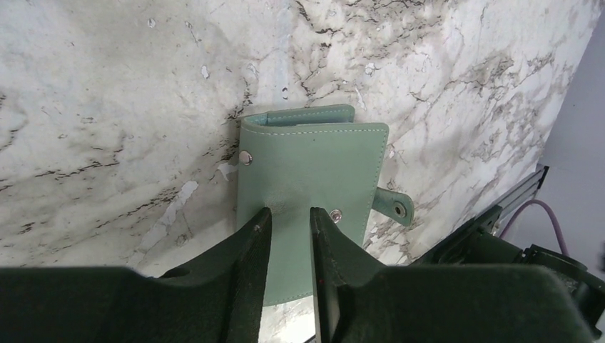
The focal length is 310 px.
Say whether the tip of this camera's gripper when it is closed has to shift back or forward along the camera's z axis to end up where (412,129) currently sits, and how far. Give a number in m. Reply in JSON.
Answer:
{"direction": "forward", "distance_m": 0.086}

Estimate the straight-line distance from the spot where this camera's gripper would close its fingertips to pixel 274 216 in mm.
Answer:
8

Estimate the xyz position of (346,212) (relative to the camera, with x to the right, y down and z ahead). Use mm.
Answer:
(23, 20, 171)

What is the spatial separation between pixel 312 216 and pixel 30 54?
0.105m

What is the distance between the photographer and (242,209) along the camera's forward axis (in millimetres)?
145

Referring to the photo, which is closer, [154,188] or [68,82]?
[68,82]

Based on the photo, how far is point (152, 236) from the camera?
131 millimetres

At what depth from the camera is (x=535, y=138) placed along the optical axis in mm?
494

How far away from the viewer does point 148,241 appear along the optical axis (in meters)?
0.130

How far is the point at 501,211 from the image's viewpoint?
1.731ft

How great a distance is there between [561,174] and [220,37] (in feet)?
2.353

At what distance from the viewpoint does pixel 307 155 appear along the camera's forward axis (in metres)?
0.143

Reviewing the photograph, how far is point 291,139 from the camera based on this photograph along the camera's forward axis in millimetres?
135

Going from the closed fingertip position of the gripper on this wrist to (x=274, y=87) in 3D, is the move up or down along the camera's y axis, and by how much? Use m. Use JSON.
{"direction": "up", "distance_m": 0.059}

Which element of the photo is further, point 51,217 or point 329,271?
point 51,217

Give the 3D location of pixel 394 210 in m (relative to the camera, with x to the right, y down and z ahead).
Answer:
(0.051, 0.020, 0.178)

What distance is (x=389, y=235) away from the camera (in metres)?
0.282

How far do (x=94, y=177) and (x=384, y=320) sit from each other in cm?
11.2

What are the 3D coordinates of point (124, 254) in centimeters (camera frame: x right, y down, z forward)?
(-7.4, 3.2, 12.6)

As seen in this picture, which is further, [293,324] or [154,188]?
[293,324]

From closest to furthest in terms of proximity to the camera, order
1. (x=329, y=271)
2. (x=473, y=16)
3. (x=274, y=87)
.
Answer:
(x=329, y=271) → (x=274, y=87) → (x=473, y=16)

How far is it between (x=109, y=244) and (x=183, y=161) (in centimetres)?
4.3

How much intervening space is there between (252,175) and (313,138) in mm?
32

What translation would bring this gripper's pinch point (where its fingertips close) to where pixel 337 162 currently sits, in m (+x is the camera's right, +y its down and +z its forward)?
(0.023, -0.025, 0.003)

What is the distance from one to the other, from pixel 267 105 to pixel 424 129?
0.508 ft

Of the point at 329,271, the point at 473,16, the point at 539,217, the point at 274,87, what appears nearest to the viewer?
the point at 329,271

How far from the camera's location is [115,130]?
0.107 metres
